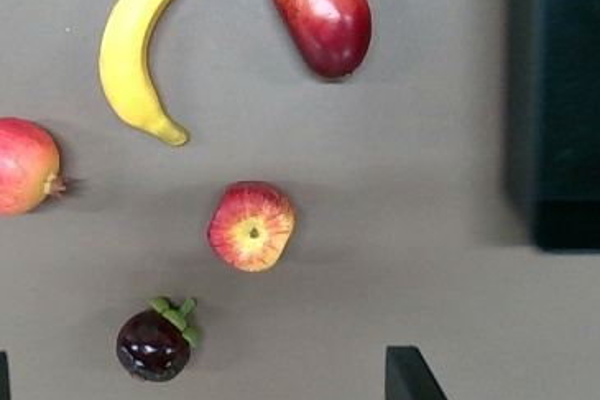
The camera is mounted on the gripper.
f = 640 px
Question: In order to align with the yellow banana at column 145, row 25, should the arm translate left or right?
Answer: left

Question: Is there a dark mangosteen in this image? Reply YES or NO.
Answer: YES

